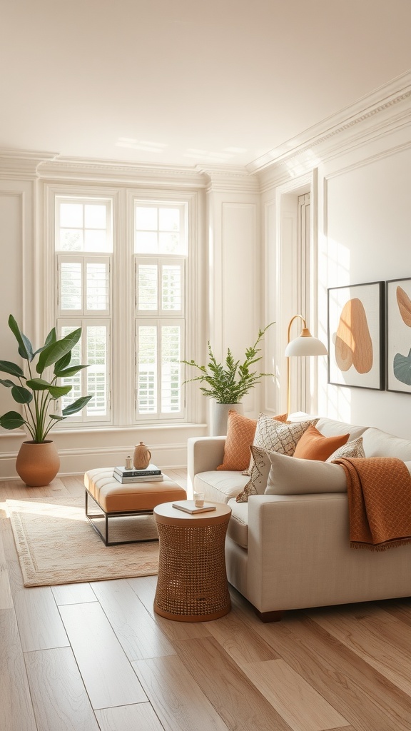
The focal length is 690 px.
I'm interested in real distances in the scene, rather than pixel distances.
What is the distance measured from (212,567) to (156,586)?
50 centimetres

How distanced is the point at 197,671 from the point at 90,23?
324cm

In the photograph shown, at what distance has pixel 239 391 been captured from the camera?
6488 millimetres

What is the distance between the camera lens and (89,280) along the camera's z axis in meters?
6.94

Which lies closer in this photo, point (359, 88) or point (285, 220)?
point (359, 88)

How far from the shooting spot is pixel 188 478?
5.23 m

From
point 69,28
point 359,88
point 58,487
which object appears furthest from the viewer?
point 58,487

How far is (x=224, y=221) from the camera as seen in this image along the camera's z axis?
7109 mm

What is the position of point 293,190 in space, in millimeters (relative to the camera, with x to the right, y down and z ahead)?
(816, -1623, 6387)

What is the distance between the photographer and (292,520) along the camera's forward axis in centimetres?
320

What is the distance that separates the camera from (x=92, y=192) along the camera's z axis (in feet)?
22.7

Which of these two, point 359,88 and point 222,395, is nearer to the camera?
point 359,88

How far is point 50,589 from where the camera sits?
374cm

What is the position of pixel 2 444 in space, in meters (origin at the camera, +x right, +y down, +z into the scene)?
(-1.94, 0.76, 6.61)

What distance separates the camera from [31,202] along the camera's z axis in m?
6.60

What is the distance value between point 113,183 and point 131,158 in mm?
397

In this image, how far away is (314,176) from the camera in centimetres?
591

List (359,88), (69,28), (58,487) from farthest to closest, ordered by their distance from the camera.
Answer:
(58,487) > (359,88) > (69,28)

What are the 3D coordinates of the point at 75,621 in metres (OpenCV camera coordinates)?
(-0.62, 1.22, 3.30)

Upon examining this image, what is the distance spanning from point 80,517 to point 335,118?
3587 millimetres

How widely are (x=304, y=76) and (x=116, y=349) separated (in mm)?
3445

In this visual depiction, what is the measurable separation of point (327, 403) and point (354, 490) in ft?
8.38

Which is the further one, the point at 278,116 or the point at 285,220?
the point at 285,220
